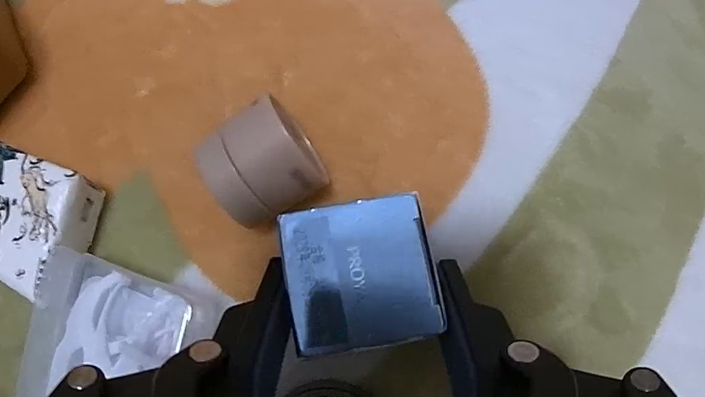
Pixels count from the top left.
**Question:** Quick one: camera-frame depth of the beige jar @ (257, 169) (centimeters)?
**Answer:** Around 12 cm.

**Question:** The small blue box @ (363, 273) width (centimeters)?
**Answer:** Something like 4 cm.

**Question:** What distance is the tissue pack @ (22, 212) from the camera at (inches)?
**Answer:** Close to 4 in.

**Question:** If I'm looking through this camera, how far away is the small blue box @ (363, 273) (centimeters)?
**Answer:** Roughly 10 cm.

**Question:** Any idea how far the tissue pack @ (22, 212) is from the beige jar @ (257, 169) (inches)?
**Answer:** My estimate is 3 in.

